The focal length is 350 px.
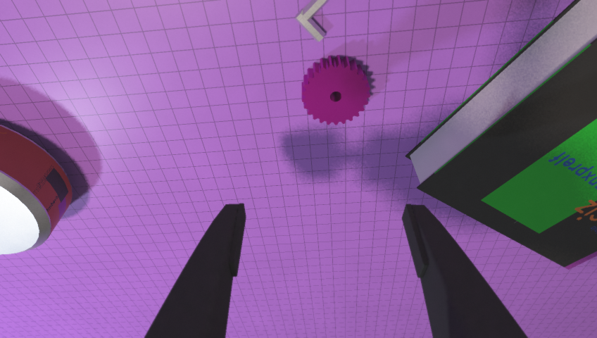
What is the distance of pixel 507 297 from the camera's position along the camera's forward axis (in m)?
0.32

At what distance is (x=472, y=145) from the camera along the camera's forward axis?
0.17 metres

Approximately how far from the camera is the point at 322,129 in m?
0.20

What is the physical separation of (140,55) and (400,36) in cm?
12.4

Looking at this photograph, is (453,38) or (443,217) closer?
(453,38)

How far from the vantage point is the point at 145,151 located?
0.21 m

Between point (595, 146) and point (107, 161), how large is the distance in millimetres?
263

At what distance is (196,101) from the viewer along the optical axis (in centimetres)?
18.5

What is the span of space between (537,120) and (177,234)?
0.23 m

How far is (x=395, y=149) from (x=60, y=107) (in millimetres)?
186

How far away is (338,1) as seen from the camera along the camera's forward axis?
15.2 centimetres

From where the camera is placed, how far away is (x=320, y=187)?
22.7cm

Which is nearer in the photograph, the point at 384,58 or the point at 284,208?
the point at 384,58

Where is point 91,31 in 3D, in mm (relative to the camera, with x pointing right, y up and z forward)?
(-95, 63, 161)

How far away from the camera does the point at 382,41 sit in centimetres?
16.4

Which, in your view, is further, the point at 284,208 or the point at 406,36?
the point at 284,208

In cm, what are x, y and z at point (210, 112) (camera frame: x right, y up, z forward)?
(-4.7, 3.1, 18.9)
